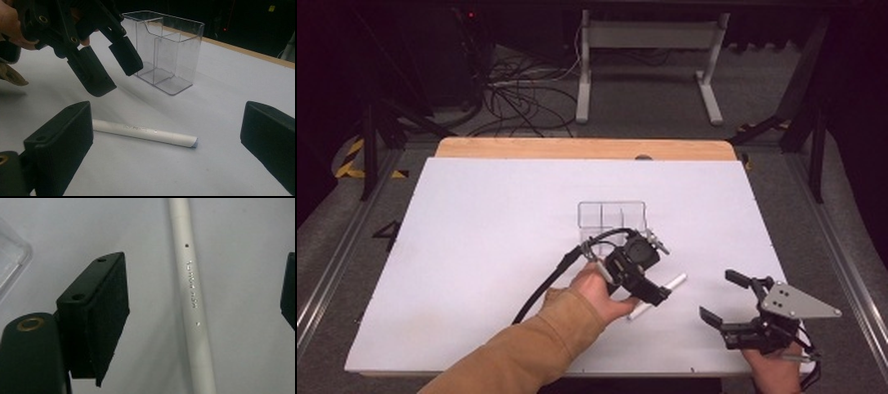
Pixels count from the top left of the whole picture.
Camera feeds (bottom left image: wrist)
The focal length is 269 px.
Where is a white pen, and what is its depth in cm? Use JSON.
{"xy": [191, 302], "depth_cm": 16.1}
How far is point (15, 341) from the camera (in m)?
0.061
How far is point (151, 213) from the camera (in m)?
0.180
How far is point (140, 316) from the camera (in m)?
0.163
